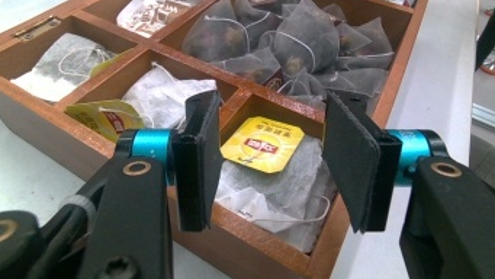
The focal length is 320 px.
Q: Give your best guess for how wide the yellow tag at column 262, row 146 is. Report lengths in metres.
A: 0.027m
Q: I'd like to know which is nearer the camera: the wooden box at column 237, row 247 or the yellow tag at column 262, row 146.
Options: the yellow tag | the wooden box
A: the wooden box
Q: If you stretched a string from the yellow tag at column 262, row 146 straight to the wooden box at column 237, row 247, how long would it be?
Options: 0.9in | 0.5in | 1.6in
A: 1.6in
